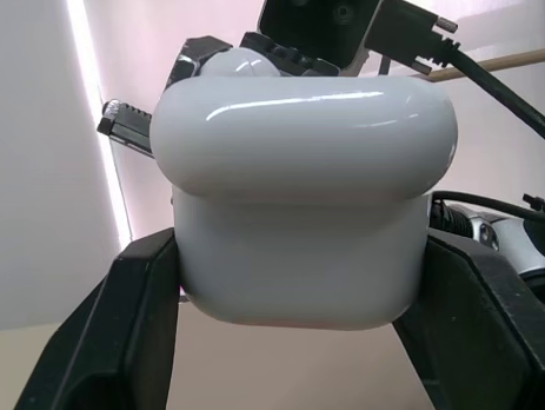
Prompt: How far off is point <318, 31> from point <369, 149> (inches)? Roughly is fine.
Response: Around 5 in.

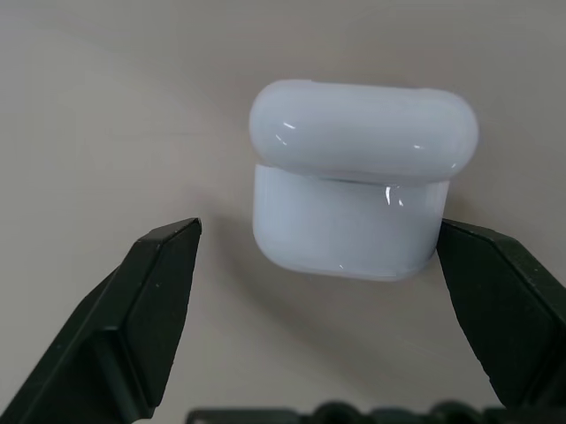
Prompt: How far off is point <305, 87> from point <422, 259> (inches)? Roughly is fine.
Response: Around 2 in.

